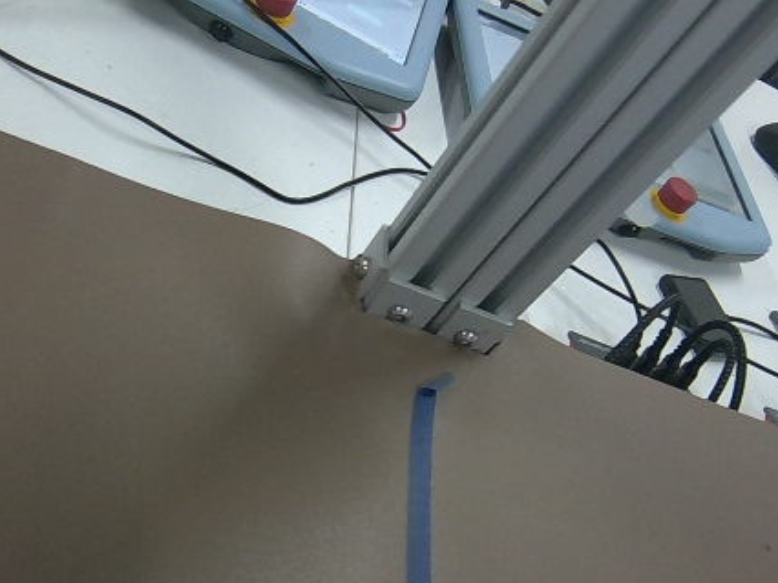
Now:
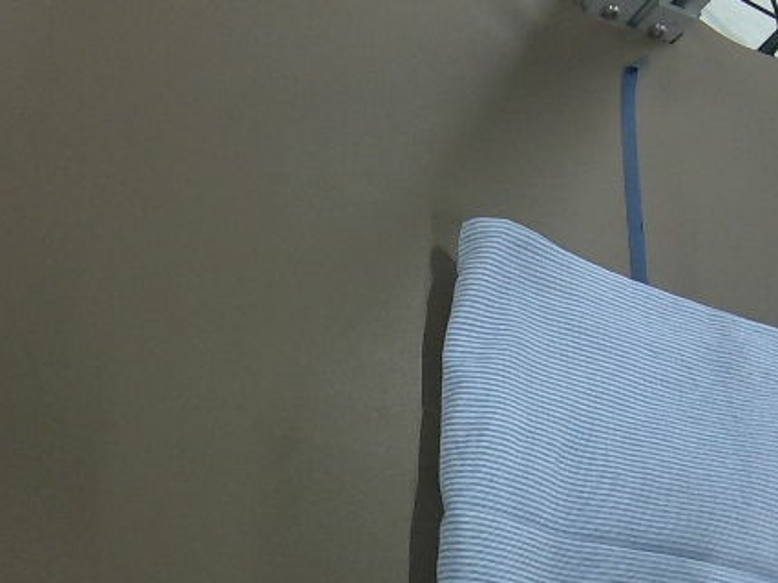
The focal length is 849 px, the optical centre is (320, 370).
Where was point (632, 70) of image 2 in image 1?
[429, 392]
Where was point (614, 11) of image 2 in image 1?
[403, 315]
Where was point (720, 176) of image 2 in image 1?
[551, 543]
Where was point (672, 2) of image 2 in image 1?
[479, 306]
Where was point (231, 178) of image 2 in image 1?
out of view
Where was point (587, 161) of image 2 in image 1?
[349, 531]
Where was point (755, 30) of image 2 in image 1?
[616, 317]
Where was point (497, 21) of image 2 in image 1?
[235, 324]
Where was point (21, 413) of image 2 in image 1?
out of view
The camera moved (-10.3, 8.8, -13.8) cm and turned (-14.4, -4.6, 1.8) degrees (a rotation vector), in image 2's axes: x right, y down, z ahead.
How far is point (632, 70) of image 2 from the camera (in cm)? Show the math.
Match in image 1: (429, 392)
Lens distortion: small
Corrected for the turn = (429, 392) rotated by (14.4, 4.6, -1.8) degrees = (501, 169)
Shift in x = 501 - 632 = -131 px
Pixels from centre = 501 - 320 = 181 px
Depth = (focal length × move right - pixels from centre × move ahead) / shift = (849 × (-10.3) - 181 × (-13.8)) / (-131) = (-8744.7 - (-2497.8)) / (-131) = -6246.9 / (-131) = 47.7 cm
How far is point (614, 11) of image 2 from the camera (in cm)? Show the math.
Match in image 1: (403, 315)
Lens distortion: small
Corrected for the turn = (403, 315) rotated by (14.4, 4.6, -1.8) degrees = (473, 86)
Shift in x = 473 - 614 = -141 px
Pixels from centre = 473 - 320 = 153 px
Depth = (focal length × move right - pixels from centre × move ahead) / shift = (849 × (-10.3) - 153 × (-13.8)) / (-141) = (-8744.7 - (-2111.4)) / (-141) = -6633.3 / (-141) = 47.0 cm
